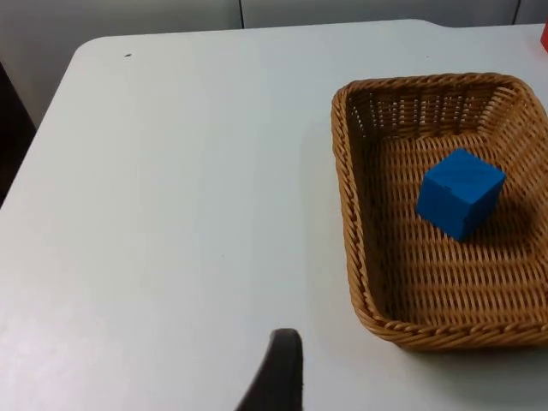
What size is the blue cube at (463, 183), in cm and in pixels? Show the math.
Actual size ~ 7.2 cm
Edge pixels: (438, 228), (479, 157)
Size in the image = sqrt((479 - 438)**2 + (228 - 157)**2) = 82 px
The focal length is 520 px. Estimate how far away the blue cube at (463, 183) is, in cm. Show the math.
Depth = focal length * actual size / size in the image = 520 * 7.2 / 82 = 45.7 cm
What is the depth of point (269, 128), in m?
0.621
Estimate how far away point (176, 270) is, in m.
0.491
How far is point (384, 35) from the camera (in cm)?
73.5
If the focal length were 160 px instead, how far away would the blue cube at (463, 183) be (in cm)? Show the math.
Depth = focal length * actual size / size in the image = 160 * 7.2 / 82 = 14.0 cm
